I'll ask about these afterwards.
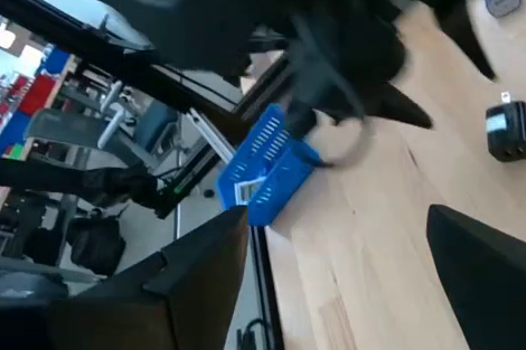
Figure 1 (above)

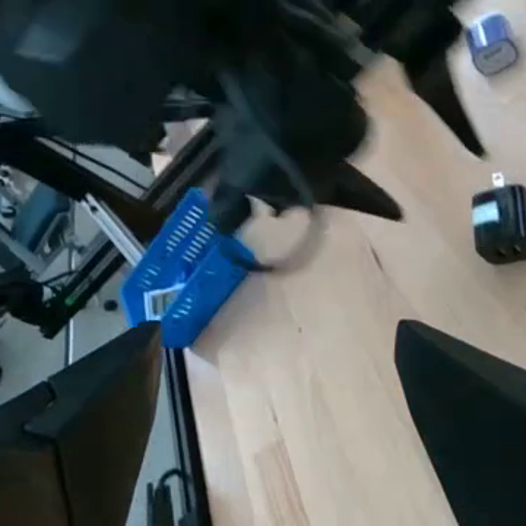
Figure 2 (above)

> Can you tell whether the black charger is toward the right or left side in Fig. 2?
right
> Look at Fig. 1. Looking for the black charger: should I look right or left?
right
